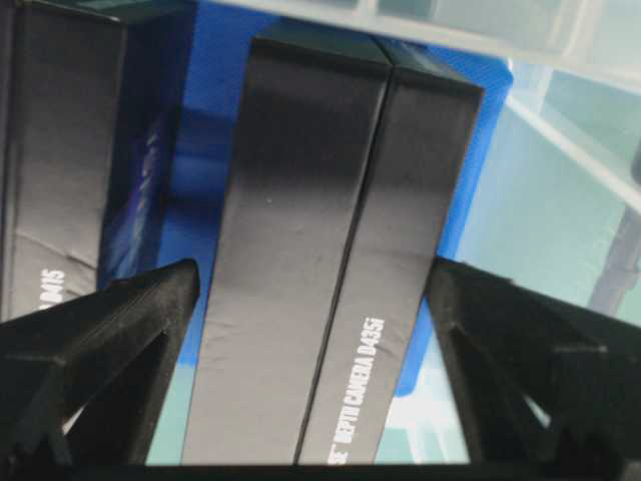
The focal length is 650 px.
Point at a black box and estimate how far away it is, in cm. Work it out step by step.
Position in the image: (314, 79)
Opposite edges: (221, 237), (341, 262)
Span in the image = sqrt((341 - 221)**2 + (262 - 237)**2) = 123 px
Physical span ~ 2.9 cm
Distance from the camera = focal length * physical span / span in the image = 650 * 2.9 / 123 = 15.3 cm
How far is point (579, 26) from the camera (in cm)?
9.1
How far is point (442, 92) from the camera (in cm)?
14.0
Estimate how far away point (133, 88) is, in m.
0.154
